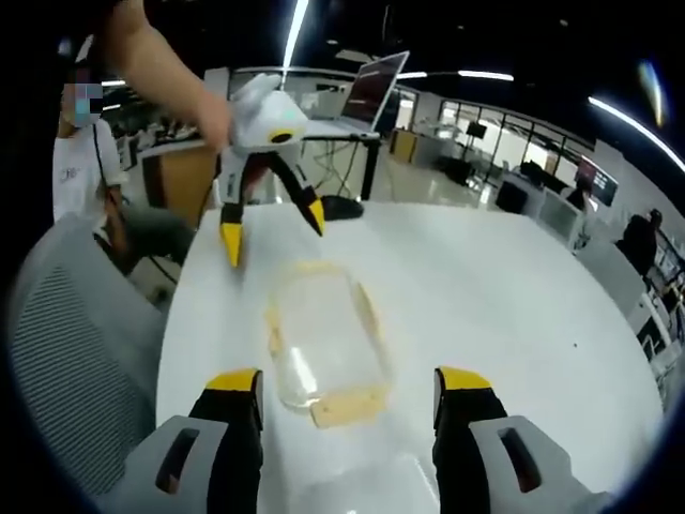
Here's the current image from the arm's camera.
the container @ 328,337 → the open laptop @ 369,91 length ... 24.6 in
distance from camera to the container @ 328,337 ... 8.8 in
3D distance between point 303,299 and point 396,193 ... 112.4 in
